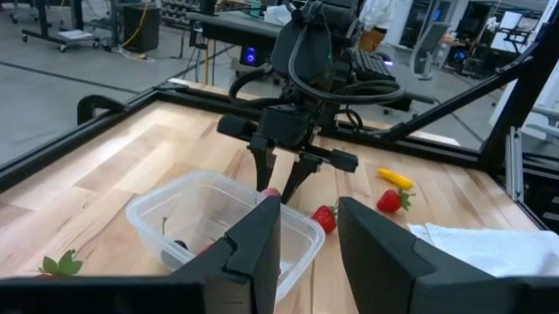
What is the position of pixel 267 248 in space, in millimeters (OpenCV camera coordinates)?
(-3, 21, 74)

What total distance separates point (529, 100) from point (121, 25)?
3.71 metres

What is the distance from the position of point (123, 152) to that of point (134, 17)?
347.7 centimetres

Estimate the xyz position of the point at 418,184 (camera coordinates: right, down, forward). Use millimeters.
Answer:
(253, 49, 588)

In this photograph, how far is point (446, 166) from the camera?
0.69 meters

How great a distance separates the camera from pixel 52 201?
1.187 ft

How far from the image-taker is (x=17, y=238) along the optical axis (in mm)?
311

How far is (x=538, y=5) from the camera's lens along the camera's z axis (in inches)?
144.41

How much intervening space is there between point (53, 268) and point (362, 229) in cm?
31.6

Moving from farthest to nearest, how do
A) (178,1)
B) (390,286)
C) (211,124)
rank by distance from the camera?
(178,1) → (211,124) → (390,286)

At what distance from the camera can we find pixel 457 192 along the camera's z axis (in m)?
0.59

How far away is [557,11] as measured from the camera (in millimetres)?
509

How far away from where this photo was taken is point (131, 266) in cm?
31.0

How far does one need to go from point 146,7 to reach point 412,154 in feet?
11.50

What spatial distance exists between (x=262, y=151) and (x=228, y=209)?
7.7 cm

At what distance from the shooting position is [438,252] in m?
0.07

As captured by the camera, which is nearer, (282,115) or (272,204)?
(272,204)

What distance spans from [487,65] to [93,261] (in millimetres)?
4730

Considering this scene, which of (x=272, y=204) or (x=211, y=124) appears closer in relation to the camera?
(x=272, y=204)

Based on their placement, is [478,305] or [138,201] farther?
[138,201]

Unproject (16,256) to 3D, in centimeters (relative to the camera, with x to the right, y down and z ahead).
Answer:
(-24.0, 9.1, 29.5)

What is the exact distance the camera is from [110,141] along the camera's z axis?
1.630 feet

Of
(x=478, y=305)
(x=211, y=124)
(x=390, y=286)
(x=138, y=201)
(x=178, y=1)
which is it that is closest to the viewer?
(x=478, y=305)
